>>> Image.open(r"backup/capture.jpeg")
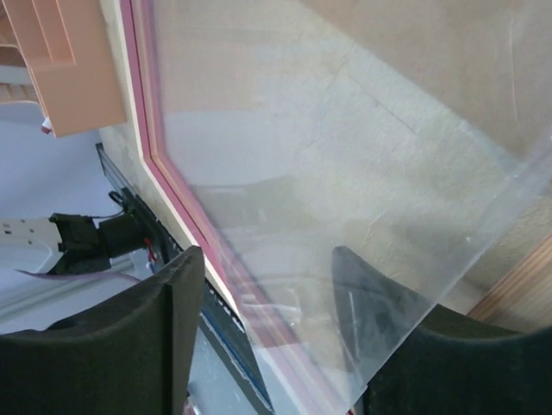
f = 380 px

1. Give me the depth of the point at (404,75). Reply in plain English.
From the viewpoint of this photo, the point at (404,75) is 12.5 centimetres away.
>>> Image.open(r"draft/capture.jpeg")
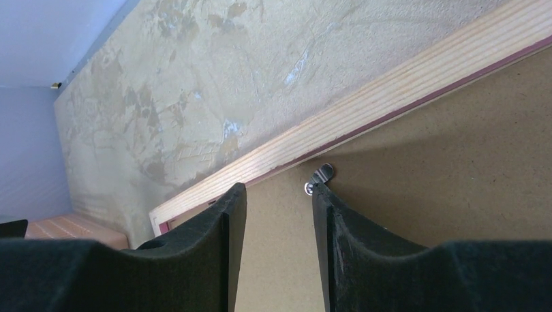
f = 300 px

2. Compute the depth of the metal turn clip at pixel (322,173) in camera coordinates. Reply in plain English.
The z-distance from the camera to the metal turn clip at pixel (322,173) is 15.5 centimetres.
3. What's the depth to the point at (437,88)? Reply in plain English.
Along the camera's viewing axis, the point at (437,88) is 11.5 centimetres out.
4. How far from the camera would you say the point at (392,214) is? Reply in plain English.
From where the picture was taken, the point at (392,214) is about 13.3 centimetres away.
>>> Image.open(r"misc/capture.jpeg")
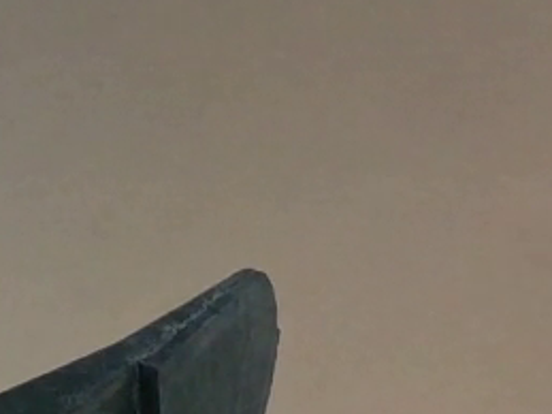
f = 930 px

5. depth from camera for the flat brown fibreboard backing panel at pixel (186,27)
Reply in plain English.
The flat brown fibreboard backing panel at pixel (186,27) lies at roughly 27.9 centimetres from the camera.
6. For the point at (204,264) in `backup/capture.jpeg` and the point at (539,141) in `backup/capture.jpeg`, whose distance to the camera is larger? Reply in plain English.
Looking at the point at (204,264) in `backup/capture.jpeg` and the point at (539,141) in `backup/capture.jpeg`, the one further back is the point at (204,264) in `backup/capture.jpeg`.
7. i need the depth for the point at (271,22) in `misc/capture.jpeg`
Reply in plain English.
The point at (271,22) in `misc/capture.jpeg` is at a depth of 28.2 centimetres.
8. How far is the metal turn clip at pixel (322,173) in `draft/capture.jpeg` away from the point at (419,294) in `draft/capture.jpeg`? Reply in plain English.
The distance from the metal turn clip at pixel (322,173) in `draft/capture.jpeg` to the point at (419,294) in `draft/capture.jpeg` is 11.3 centimetres.
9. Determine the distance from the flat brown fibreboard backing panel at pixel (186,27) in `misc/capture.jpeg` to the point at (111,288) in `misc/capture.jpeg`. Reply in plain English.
A straight line from the flat brown fibreboard backing panel at pixel (186,27) in `misc/capture.jpeg` to the point at (111,288) in `misc/capture.jpeg` would be 8.6 centimetres long.
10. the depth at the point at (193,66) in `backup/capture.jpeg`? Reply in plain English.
The point at (193,66) in `backup/capture.jpeg` is at a depth of 26.6 centimetres.
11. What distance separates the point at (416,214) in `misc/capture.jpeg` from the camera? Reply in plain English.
The picture puts the point at (416,214) in `misc/capture.jpeg` at a depth of 31.6 centimetres.
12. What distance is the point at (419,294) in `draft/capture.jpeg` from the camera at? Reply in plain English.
The point at (419,294) in `draft/capture.jpeg` lies at roughly 4.3 centimetres from the camera.
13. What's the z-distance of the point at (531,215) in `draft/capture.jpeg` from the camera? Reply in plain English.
The distance from the camera to the point at (531,215) in `draft/capture.jpeg` comes out to 10.0 centimetres.
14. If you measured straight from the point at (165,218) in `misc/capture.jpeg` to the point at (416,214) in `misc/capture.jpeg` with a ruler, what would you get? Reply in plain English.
A straight line from the point at (165,218) in `misc/capture.jpeg` to the point at (416,214) in `misc/capture.jpeg` would be 8.0 centimetres long.
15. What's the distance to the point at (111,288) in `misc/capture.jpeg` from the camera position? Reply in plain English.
The estimated depth of the point at (111,288) in `misc/capture.jpeg` from the camera is 31.0 centimetres.
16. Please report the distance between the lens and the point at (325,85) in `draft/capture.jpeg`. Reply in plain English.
The camera sees the point at (325,85) in `draft/capture.jpeg` at a depth of 15.2 centimetres.
